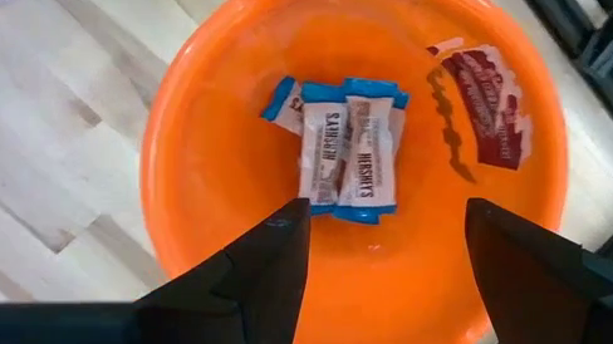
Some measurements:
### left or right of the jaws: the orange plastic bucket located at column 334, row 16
left

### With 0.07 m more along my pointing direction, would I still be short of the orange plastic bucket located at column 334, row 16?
yes

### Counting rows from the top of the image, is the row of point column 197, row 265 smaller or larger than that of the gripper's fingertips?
larger

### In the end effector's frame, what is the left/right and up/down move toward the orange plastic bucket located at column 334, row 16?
left 0.022 m, then up 0.048 m

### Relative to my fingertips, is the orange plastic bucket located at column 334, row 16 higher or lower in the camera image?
higher

